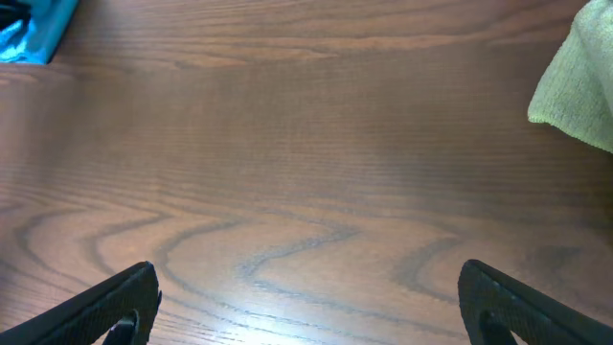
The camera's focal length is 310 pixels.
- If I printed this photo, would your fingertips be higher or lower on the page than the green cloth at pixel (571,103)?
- lower
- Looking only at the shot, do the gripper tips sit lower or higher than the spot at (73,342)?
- higher
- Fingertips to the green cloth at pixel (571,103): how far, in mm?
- approx 266 mm
